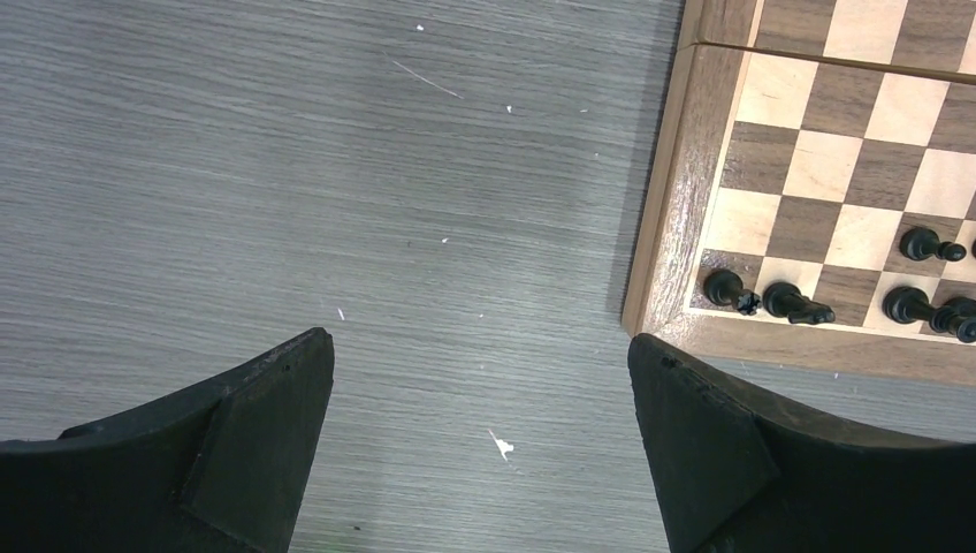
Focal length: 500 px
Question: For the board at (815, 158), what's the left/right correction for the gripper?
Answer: Maybe 0.15 metres to the right.

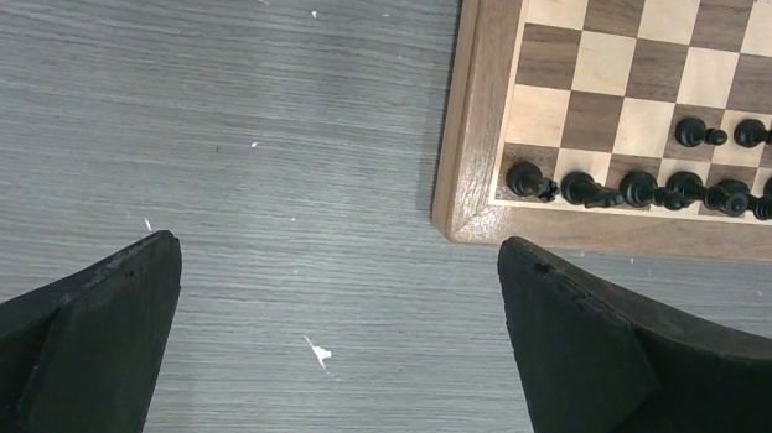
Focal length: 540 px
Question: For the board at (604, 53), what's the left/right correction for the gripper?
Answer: Maybe 0.13 metres to the right.

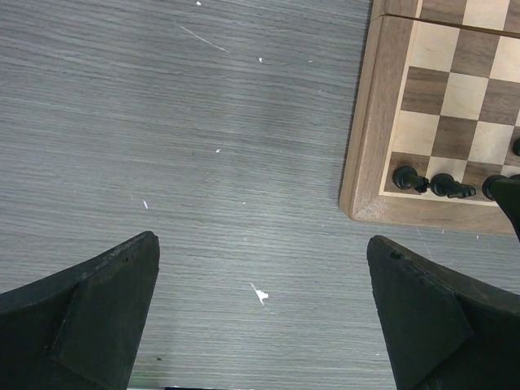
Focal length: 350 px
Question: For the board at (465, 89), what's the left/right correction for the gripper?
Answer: Maybe 0.14 metres to the right.

